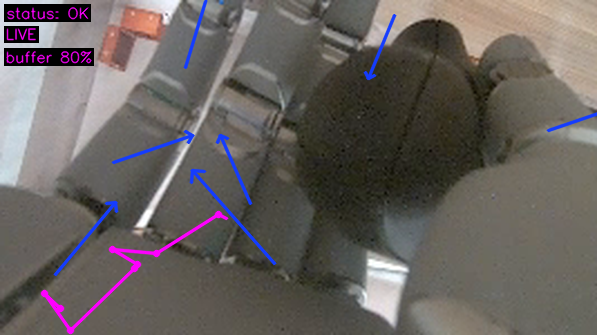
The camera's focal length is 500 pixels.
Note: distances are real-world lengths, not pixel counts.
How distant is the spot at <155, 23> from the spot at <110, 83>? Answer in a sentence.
The estimated distance from the spot at <155, 23> to the spot at <110, 83> is 0.067 meters.
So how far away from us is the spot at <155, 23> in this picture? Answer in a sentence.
The depth of the spot at <155, 23> is 0.465 meters.
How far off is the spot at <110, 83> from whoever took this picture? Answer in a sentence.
The depth at the spot at <110, 83> is 0.468 meters.
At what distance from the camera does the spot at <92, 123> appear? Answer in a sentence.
Looking through the camera, the spot at <92, 123> is about 0.470 meters away.
